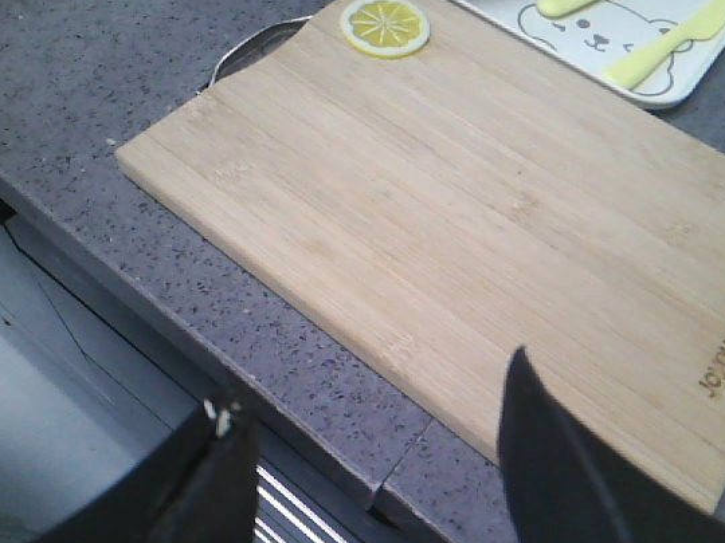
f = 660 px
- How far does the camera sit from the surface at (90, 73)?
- 0.401 m
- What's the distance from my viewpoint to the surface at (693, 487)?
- 0.286 m
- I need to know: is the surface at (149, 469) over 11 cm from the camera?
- no
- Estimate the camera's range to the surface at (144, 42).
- 0.419 m
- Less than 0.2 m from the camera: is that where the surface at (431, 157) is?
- no
